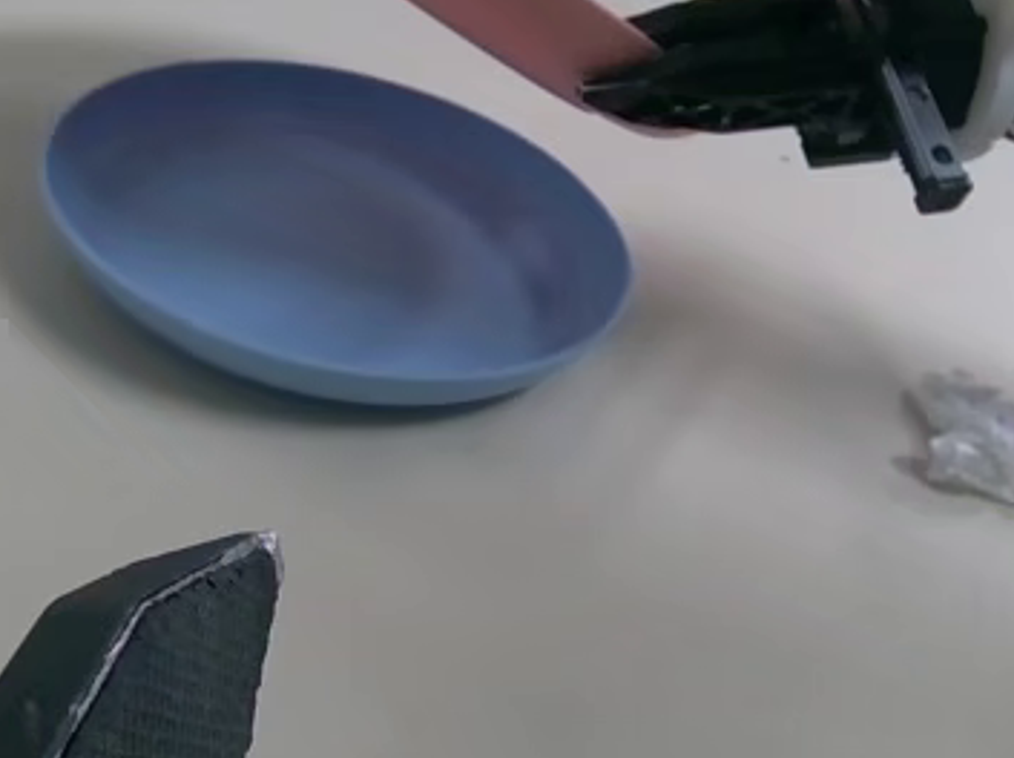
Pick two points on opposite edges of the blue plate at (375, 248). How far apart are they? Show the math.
Actual size: about 18.2 cm
Edge pixels: (43, 151), (616, 319)
Size in the image = sqrt((616 - 43)^2 + (319 - 151)^2) = 597 px
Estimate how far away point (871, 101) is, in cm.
33.3
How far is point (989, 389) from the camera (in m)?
0.43
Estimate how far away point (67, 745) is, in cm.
6.4
